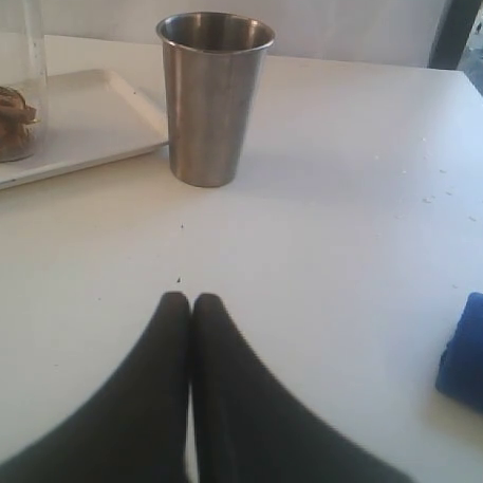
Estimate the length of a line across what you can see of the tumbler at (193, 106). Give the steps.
True size ≈ 14.1 cm
Edge pixels: (174, 175), (221, 13)
Apparent size = √((221 − 174)² + (175 − 13)²) = 169 px
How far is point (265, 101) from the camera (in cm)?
60.7
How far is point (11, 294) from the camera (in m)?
0.35
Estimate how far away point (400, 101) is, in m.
0.62
